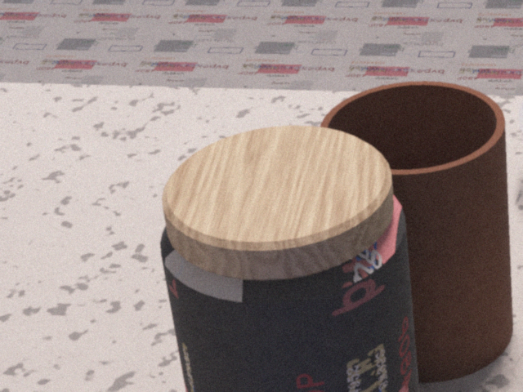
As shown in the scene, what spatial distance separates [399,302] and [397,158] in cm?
11.3

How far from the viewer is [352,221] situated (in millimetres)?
500

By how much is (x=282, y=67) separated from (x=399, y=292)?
195.2cm

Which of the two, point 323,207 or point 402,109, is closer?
point 323,207

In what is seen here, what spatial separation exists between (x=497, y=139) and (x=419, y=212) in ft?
0.13

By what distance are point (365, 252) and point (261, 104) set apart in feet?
1.01

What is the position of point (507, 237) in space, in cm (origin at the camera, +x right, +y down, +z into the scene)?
(9.4, 1.6, 59.8)

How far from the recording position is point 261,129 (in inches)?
21.86

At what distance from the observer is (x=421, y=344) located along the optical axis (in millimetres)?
595

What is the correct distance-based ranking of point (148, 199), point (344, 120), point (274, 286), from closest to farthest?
point (274, 286) < point (344, 120) < point (148, 199)

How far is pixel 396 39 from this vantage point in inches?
98.39

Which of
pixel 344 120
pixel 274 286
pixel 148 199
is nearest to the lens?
pixel 274 286

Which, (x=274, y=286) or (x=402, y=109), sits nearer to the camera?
(x=274, y=286)

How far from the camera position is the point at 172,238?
0.52m

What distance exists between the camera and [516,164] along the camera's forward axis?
28.81 inches

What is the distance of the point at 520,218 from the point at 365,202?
20.3 cm

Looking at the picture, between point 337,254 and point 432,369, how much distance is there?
0.12 metres

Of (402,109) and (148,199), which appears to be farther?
(148,199)

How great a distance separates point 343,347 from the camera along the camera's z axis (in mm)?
514

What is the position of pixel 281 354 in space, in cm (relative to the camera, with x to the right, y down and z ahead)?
(0.7, 5.1, 51.1)

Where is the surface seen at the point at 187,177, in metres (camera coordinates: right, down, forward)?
(-0.025, -0.006, 0.533)

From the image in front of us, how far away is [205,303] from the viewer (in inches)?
20.12

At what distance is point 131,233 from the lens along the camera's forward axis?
72.0cm
